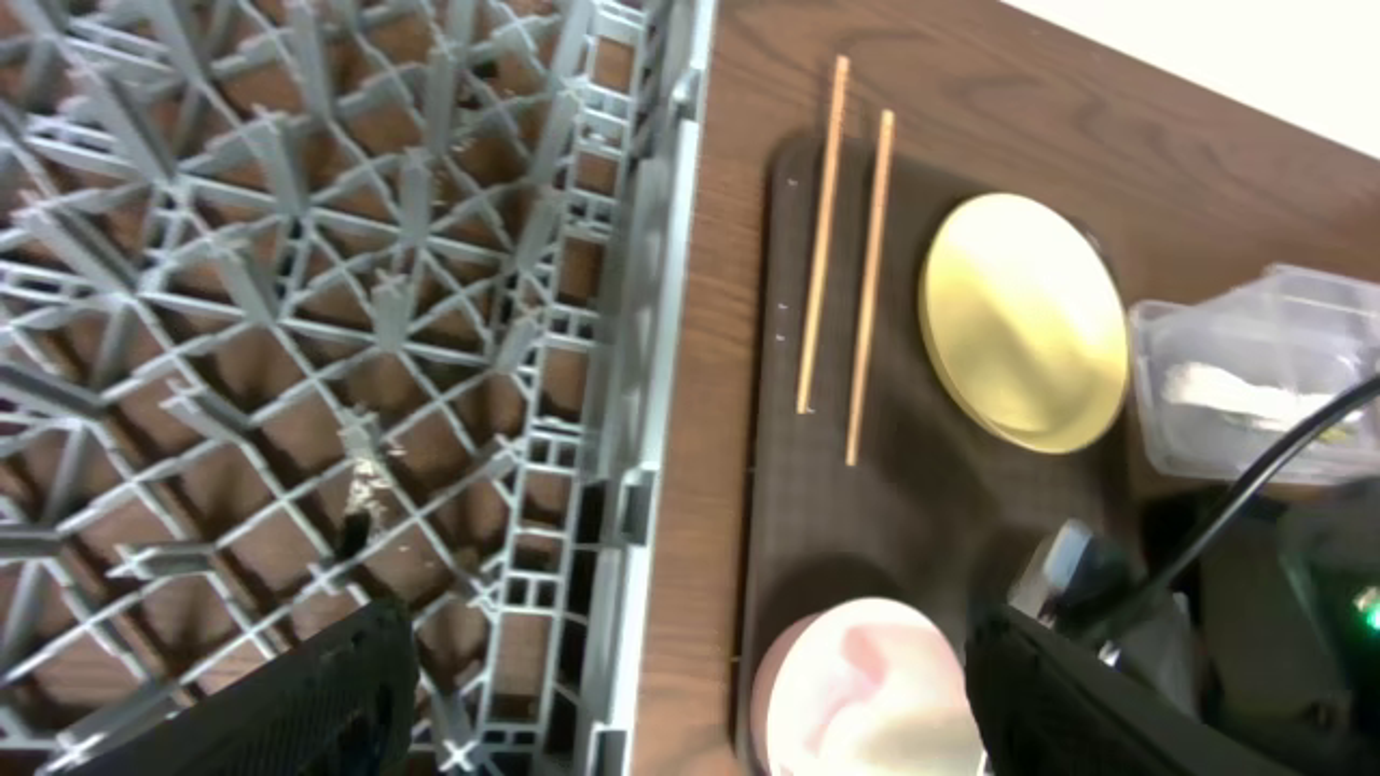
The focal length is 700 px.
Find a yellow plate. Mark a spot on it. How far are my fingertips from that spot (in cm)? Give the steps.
Where the fingertips would meet: at (688, 637), depth: about 9.5 cm
Yellow plate: at (1023, 320), depth: about 50.1 cm
Ahead = object depth - fingertip depth = 50.1 - 9.5 = 40.6 cm
Right of the fingertips: about 23.6 cm
Down from the fingertips: about -8.3 cm
Total distance = sqrt(ahead^2 + right^2 + down^2) = sqrt(40.6^2 + 23.6^2 + (-8.3)^2) = 47.7 cm
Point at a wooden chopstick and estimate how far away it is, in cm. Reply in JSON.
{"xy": [842, 65], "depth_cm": 48.8}
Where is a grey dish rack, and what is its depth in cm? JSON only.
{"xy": [246, 281], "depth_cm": 25.9}
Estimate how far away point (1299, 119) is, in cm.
70.6
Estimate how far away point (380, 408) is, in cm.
32.8
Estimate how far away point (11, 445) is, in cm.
26.8
